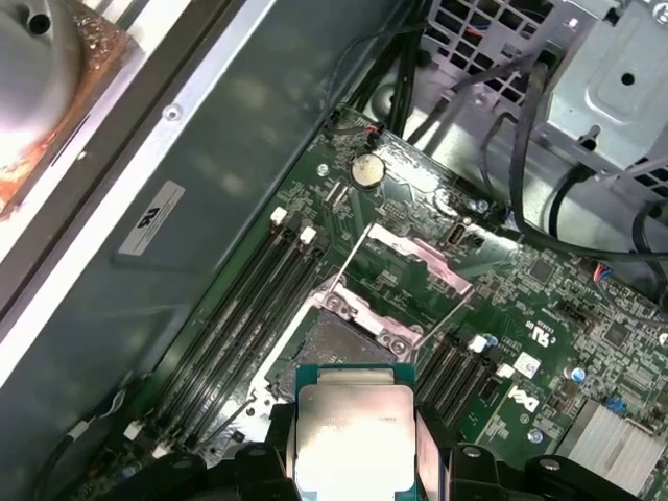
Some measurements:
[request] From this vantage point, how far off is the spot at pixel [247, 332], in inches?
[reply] 9.8 in
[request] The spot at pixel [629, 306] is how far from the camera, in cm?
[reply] 24.9 cm
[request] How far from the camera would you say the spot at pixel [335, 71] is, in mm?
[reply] 220 mm
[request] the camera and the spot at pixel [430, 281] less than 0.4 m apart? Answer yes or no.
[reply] yes
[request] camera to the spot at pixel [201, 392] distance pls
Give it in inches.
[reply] 9.7 in
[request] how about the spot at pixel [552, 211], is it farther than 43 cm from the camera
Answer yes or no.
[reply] no
